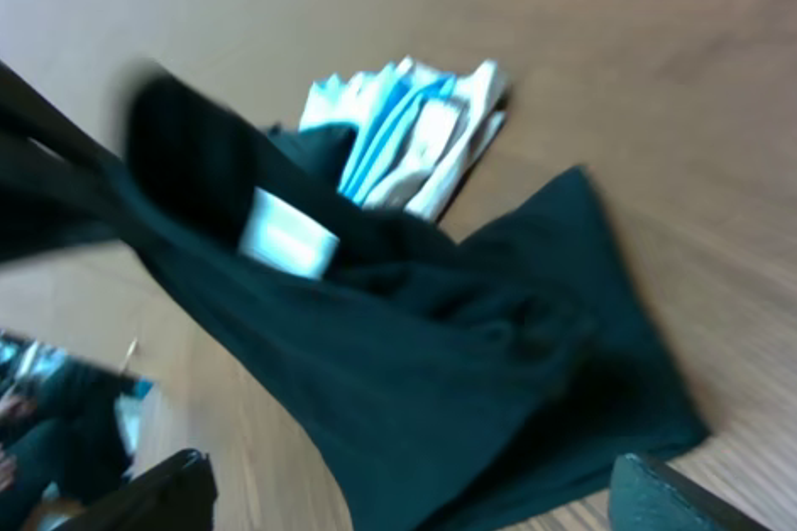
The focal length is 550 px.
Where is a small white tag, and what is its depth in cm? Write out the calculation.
Pixel: (286, 240)
Edge pixels: (272, 266), (299, 212)
Size in pixels = sqrt((299 - 272)^2 + (266 - 212)^2) = 60 px
Real size ≈ 2.1 cm
Distance from the camera = focal length * real size / size in pixels = 550 * 2.1 / 60 = 19.2 cm
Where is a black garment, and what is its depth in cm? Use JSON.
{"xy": [65, 447], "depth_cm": 178.9}
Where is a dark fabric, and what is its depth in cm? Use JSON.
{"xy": [467, 367], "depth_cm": 19.9}
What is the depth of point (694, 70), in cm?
33.3
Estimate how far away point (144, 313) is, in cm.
82.6
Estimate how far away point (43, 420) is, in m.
1.856
